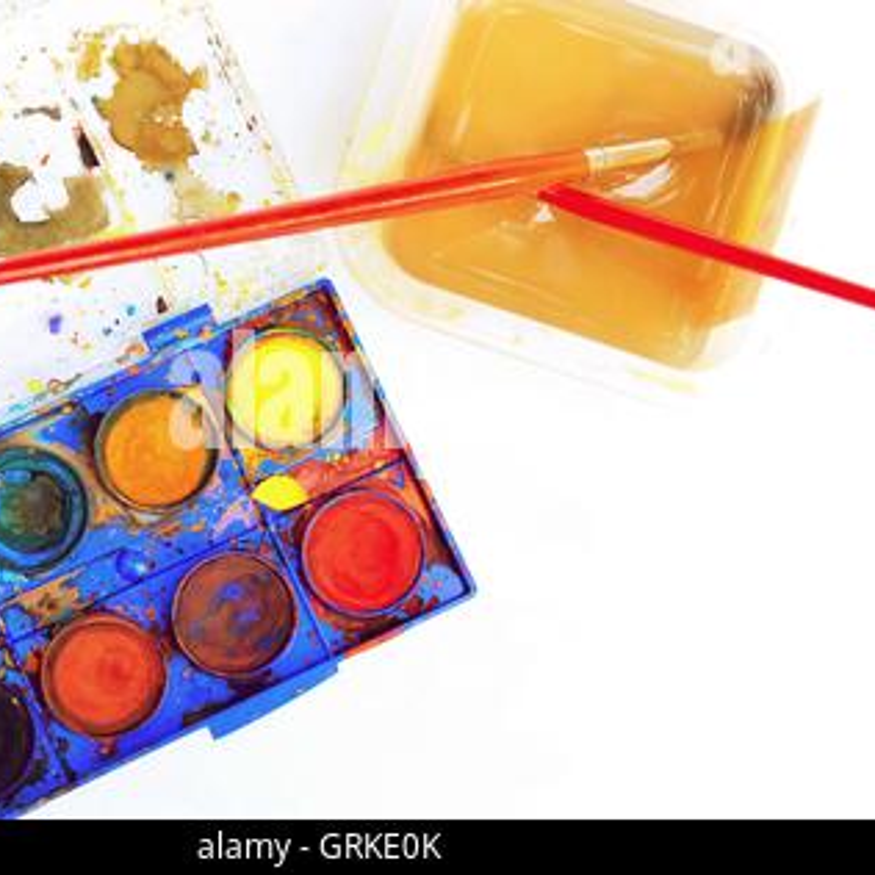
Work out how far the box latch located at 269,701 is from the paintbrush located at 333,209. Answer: 115 mm
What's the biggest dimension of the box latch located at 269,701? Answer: 33 mm
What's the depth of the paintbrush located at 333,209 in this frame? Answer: 423 mm
